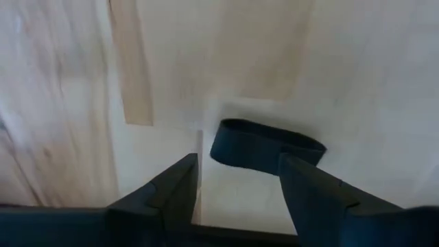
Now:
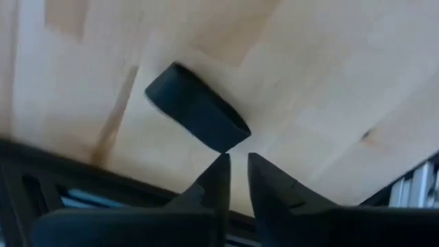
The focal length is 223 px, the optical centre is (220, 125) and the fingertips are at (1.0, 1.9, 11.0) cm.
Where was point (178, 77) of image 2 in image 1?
[228, 130]
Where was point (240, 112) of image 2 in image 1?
[305, 133]
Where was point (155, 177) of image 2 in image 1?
[242, 221]
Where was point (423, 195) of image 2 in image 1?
out of view
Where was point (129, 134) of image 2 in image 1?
[209, 188]
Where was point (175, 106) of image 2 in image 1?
[235, 155]
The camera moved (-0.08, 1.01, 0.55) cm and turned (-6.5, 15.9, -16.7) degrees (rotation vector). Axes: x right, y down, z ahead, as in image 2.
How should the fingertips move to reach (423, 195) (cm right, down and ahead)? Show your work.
Match in image 1: out of view, so can't triangulate
Estimated depth ≈ 14.3 cm
Right of the camera ≈ 13.2 cm
Down from the camera ≈ 4.5 cm
From the fingertips = (right, down, depth) - fingertips = (13.2, 4.5, 14.3) - (1.0, 1.9, 11.0) = (12.2, 2.6, 3.3) cm
Is that point where the fingertips would close? no
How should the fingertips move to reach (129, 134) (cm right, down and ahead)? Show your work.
Match in image 1: (209, 188)
Lens distortion: small
With the camera's turn undone = (209, 188) rotated by (6.5, -15.9, 16.7) degrees = (131, 150)
Disparity in y = 150 - 134 = 16 px
Pixels from centre = 150 - 125 = 25 px
Depth = (focal length · move down - pixels from centre · move ahead) / disparity = (223 · 1.01 - 25 · 0.55) / 16 = (225.23 - 13.75) / 16 = 211.48 / 16 = 13.2 cm
Right of the camera = (x - centre x) · depth / focal length = (129 - 220) · 13.2 / 223 = -5.4 cm
Down from the camera = (y - centre y) · depth / focal length = (134 - 125) · 13.2 / 223 = 0.5 cm
From the fingertips = (right, down, depth) - fingertips = (-5.4, 0.5, 13.2) - (1.0, 1.9, 11.0) = (-6.4, -1.4, 2.2) cm
Is that point where the fingertips would close? no
